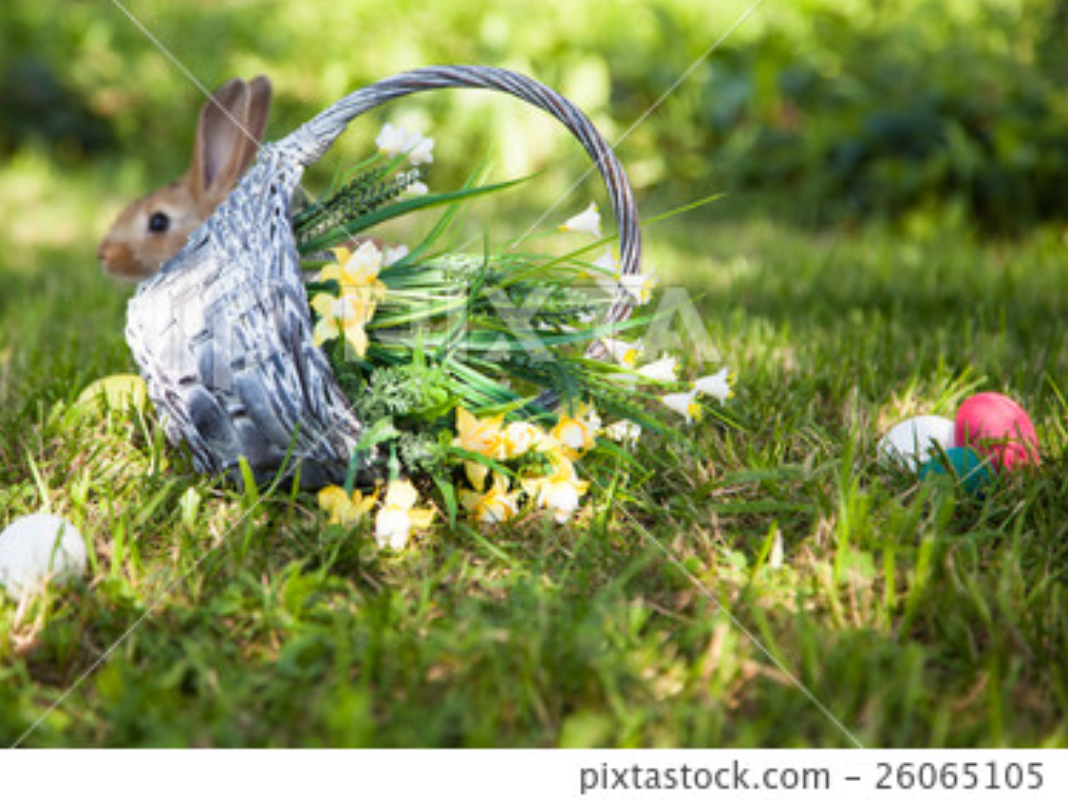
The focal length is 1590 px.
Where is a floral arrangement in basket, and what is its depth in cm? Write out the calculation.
Pixel: (408, 334)
Edge pixels: (135, 306), (727, 374)
Size in pixels = √((727 - 135)² + (374 - 306)²) = 596 px
Actual size ≈ 33.2 cm
Depth = focal length × actual size / size in pixels = 1590 × 33.2 / 596 = 88.6 cm
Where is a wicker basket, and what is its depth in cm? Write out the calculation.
Pixel: (263, 306)
Edge pixels: (160, 414), (548, 89)
Size in pixels = √((548 - 160)² + (414 - 89)²) = 506 px
Actual size ≈ 27.3 cm
Depth = focal length × actual size / size in pixels = 1590 × 27.3 / 506 = 85.8 cm
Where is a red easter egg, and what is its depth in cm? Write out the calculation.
Pixel: (998, 431)
Edge pixels: (961, 405), (1038, 459)
Size in pixels = √((1038 - 961)² + (459 - 405)²) = 94 px
Actual size ≈ 5.6 cm
Depth = focal length × actual size / size in pixels = 1590 × 5.6 / 94 = 94.7 cm
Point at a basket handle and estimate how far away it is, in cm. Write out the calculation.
Pixel: (519, 89)
Edge pixels: (360, 89), (639, 214)
Size in pixels = √((639 - 360)² + (214 - 89)²) = 306 px
Actual size ≈ 16.8 cm
Depth = focal length × actual size / size in pixels = 1590 × 16.8 / 306 = 87.3 cm
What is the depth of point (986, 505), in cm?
88.4
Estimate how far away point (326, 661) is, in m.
0.775
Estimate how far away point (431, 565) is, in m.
0.862
